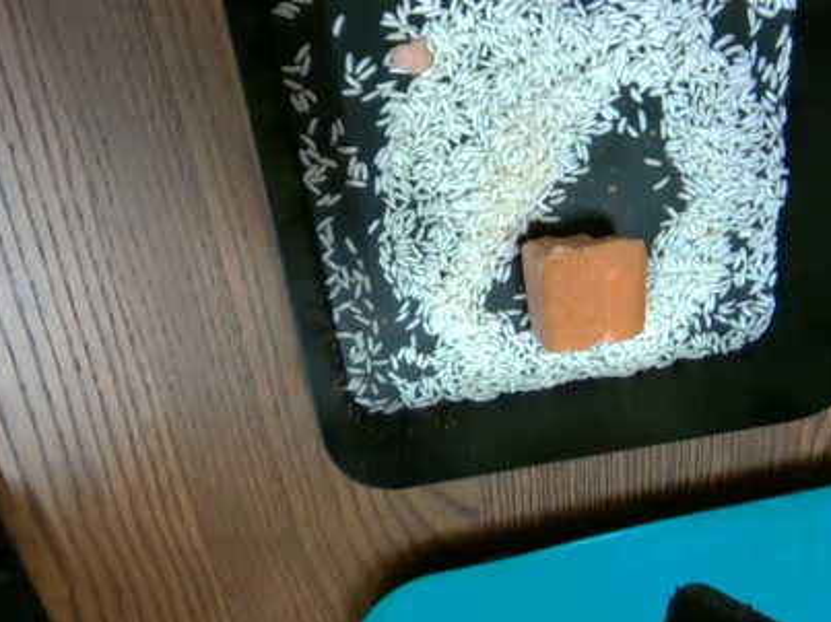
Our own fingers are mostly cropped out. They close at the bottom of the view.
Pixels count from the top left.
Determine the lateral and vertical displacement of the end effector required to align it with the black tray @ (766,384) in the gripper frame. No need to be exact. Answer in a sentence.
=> The in-plane displacement from the gripper axis to the black tray @ (766,384) amounts to 17 cm right and 5 cm down.
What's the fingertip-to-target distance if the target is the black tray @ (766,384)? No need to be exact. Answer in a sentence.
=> From the fingertips, the distance to the black tray comes to 24 cm.
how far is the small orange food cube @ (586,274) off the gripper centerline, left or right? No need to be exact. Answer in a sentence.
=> The left-right offset of the small orange food cube @ (586,274) with respect to the end effector is 8 cm right.
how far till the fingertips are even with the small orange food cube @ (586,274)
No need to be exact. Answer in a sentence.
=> The gripper's remaining advance to be level with the small orange food cube @ (586,274) is 14 cm.
